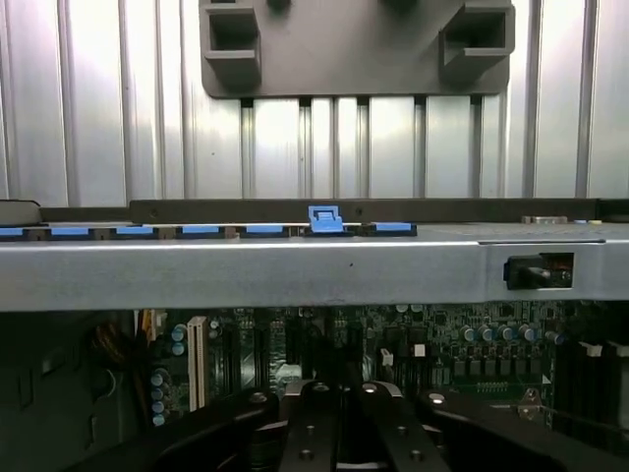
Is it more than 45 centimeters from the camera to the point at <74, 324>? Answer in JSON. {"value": false}
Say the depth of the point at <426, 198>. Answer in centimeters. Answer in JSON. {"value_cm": 25.7}
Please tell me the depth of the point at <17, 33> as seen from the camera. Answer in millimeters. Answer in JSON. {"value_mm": 251}
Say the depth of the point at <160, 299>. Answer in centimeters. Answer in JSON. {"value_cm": 10.0}
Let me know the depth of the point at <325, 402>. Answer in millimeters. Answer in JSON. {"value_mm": 102}
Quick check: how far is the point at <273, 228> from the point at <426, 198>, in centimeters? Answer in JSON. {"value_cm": 16.2}
